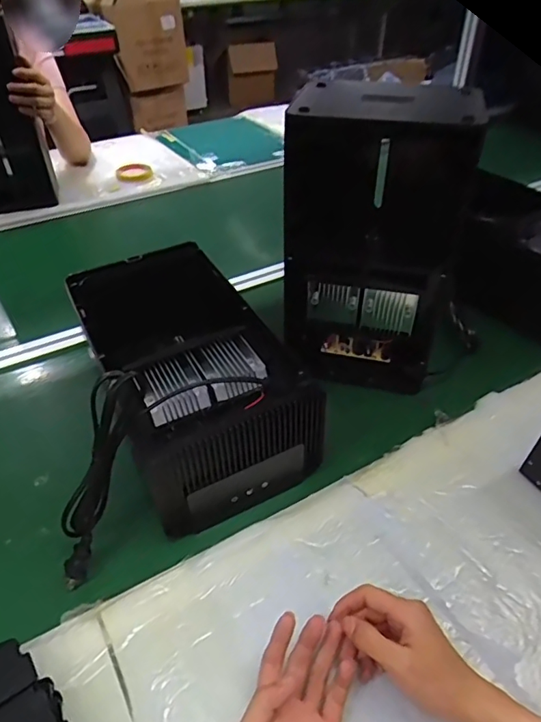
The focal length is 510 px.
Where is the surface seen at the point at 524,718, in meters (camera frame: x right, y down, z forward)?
(0.188, 0.265, 0.378)

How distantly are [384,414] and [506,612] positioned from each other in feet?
0.83

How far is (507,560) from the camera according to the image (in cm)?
50.9

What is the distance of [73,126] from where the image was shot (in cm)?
125.4

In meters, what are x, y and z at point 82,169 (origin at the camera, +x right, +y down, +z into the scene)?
(-0.471, -0.481, 1.279)

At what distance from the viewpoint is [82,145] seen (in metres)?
1.28

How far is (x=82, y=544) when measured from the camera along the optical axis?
500 mm

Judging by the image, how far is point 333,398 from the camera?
2.148 feet

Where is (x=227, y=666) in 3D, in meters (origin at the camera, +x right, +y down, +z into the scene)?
(-0.037, 0.266, 0.445)

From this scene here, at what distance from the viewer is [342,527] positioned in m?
0.54

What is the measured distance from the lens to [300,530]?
1.760 ft

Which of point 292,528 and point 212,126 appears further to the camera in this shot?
point 212,126

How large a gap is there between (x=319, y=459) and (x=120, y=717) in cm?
30.6

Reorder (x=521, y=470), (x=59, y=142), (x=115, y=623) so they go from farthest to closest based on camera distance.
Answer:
(x=59, y=142) → (x=521, y=470) → (x=115, y=623)

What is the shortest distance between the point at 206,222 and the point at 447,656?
2.959 feet

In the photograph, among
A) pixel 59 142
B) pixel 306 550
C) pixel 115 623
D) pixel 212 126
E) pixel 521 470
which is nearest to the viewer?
pixel 115 623

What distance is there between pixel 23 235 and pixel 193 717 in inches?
38.09

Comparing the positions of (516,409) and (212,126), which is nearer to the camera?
(516,409)

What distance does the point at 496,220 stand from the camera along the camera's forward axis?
70.4 centimetres

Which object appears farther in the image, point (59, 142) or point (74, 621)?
point (59, 142)

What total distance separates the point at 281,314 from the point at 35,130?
2.350 ft

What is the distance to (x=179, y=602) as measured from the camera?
483 mm

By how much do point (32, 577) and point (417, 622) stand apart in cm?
42.2
